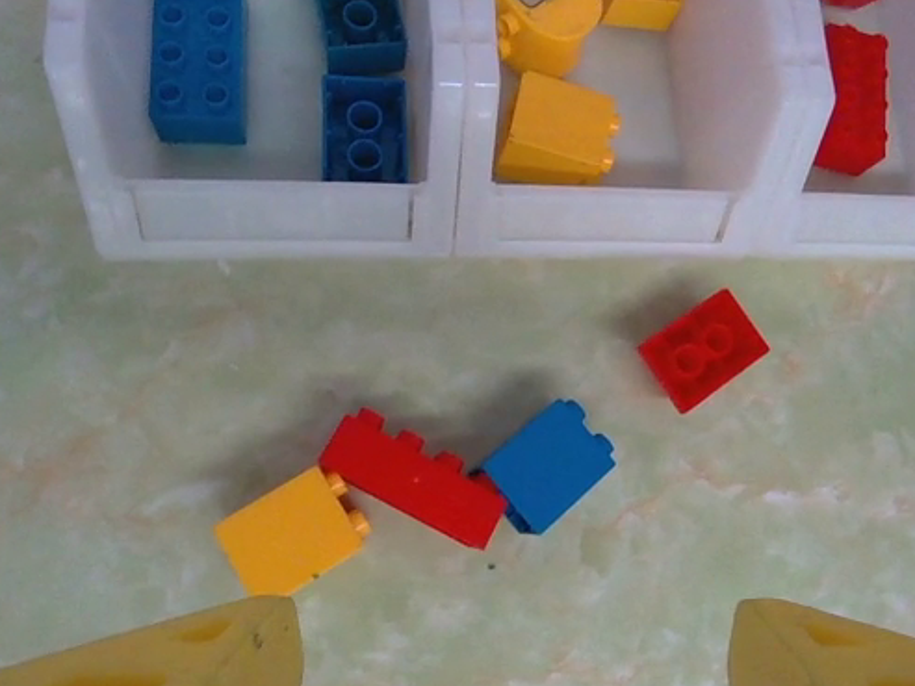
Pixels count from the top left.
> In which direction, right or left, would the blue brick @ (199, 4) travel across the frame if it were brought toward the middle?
right
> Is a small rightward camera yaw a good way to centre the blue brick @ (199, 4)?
no
